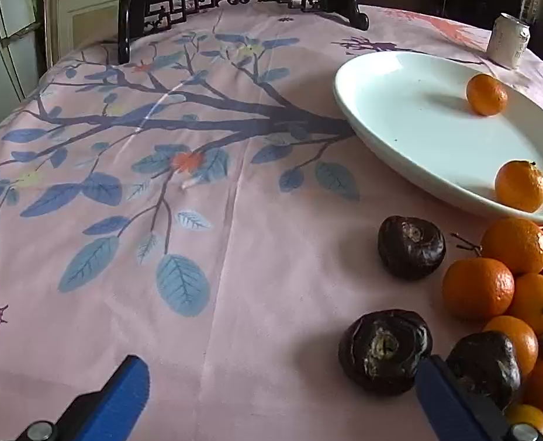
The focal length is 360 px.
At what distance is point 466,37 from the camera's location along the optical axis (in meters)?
0.558

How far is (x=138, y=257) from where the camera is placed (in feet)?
0.662

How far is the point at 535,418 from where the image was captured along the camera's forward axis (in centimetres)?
10.5

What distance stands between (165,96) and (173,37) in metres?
0.193

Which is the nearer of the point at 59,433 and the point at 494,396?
the point at 59,433

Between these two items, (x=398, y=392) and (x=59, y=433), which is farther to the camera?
(x=398, y=392)

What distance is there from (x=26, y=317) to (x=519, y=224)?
0.296m

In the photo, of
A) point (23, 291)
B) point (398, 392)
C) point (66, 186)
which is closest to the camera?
point (398, 392)

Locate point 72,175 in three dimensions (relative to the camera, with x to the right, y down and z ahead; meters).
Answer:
(-0.161, -0.040, 0.260)

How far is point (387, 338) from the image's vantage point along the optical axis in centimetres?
15.1

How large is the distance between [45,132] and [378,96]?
337 millimetres

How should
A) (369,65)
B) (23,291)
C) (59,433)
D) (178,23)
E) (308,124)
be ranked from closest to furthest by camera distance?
(59,433), (23,291), (308,124), (369,65), (178,23)

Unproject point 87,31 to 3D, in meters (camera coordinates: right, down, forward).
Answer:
(-0.702, -0.745, 1.117)

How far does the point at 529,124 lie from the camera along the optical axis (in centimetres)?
30.6

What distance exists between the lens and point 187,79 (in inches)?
14.56

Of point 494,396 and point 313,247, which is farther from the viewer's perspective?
point 313,247

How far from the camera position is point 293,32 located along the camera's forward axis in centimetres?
46.8

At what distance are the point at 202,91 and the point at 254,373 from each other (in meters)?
0.282

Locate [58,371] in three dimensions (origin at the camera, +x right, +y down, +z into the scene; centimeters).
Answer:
(-11.2, 7.5, 15.1)

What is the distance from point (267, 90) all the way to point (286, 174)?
13.1 centimetres

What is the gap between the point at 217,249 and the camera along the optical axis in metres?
0.206

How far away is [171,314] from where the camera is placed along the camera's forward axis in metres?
0.177

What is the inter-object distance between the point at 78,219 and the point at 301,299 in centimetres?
16.2
